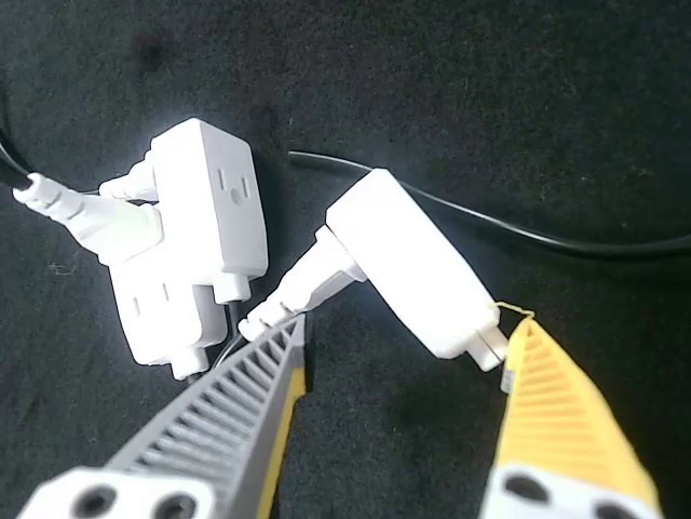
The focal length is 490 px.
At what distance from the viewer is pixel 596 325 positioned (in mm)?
128

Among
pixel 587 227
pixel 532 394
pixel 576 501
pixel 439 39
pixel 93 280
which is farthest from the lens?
pixel 93 280

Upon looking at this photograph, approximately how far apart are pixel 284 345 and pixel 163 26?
0.16 m

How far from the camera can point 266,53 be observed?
186 mm

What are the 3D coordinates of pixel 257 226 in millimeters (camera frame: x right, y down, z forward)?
(-26, -9, 165)

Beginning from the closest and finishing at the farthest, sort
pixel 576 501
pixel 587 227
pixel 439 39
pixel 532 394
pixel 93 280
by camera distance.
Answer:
pixel 576 501, pixel 532 394, pixel 587 227, pixel 439 39, pixel 93 280

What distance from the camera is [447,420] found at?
13.7 cm

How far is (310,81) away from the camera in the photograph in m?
0.18

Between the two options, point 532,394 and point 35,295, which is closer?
point 532,394

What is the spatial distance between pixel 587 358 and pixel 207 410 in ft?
0.32

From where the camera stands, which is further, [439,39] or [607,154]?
[439,39]

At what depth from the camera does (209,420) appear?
90 millimetres

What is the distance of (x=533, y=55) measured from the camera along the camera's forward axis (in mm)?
148

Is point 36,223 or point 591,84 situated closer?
point 591,84

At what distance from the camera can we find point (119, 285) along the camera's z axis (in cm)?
16.3

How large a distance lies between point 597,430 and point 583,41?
0.11m

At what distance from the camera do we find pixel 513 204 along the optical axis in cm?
14.1

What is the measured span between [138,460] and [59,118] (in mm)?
192

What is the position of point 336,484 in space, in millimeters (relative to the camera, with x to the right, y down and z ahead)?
(1, 68, 144)

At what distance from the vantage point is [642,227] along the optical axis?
0.13m

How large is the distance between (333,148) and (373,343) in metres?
0.07

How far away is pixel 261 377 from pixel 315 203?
77 millimetres

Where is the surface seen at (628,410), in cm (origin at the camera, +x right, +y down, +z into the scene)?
(7.3, 3.9, 12.2)
